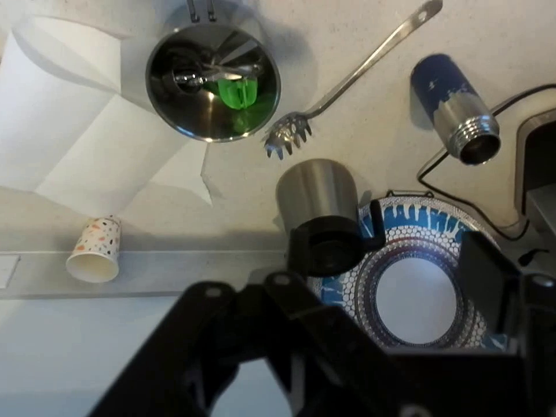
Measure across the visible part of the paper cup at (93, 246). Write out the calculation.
True size ≈ 10.9 cm
Opposite edges: (91, 282), (95, 218)
Size in the image = √((95 − 91)² + (282 − 218)²) = 64 px
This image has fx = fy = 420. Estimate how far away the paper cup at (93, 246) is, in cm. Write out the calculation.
Depth = focal length × true size / size in the image = 420 × 10.9 / 64 = 71.5 cm
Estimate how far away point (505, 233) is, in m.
0.832
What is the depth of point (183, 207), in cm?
70.4
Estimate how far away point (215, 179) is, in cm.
66.8
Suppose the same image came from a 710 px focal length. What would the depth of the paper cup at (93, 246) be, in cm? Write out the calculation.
Depth = focal length × true size / size in the image = 710 × 10.9 / 64 = 120.9 cm
